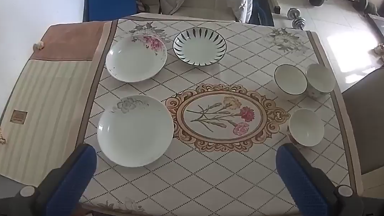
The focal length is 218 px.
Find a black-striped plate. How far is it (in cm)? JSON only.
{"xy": [199, 46], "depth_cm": 76.8}
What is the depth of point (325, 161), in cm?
51.4
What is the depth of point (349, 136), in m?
0.549
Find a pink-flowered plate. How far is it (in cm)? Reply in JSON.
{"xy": [135, 58], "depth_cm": 74.2}
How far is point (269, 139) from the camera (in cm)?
56.6
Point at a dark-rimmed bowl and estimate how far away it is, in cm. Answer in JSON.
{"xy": [290, 79], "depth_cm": 63.8}
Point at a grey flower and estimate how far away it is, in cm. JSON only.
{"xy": [135, 131], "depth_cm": 58.5}
